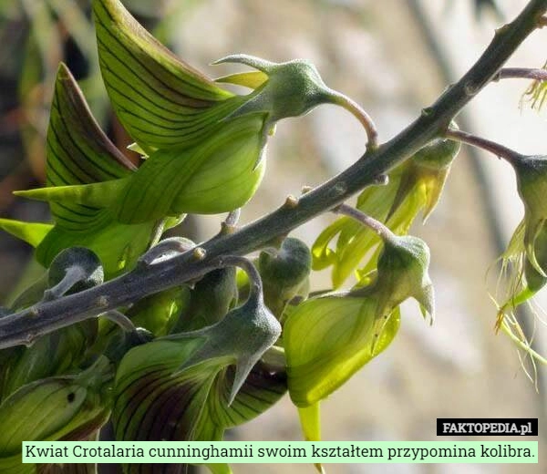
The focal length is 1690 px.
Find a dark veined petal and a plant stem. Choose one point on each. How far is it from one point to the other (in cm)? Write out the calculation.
Dark veined petal: pixel (77, 174), depth: about 24.8 cm
Plant stem: pixel (484, 145), depth: about 22.8 cm
Offset across the image: about 5.7 cm
Depth offset = 24.8 - 22.8 = 2.0 cm
Total distance = sqrt(offset across the image^2 + depth offset^2) = sqrt(5.7^2 + 2.0^2) = 6.0 cm
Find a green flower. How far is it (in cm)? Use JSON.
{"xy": [353, 325], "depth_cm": 24.0}
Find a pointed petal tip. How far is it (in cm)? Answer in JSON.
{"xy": [246, 61], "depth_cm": 23.3}
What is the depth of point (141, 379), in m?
0.230
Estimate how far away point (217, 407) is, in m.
0.240
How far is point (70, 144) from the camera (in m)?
0.246
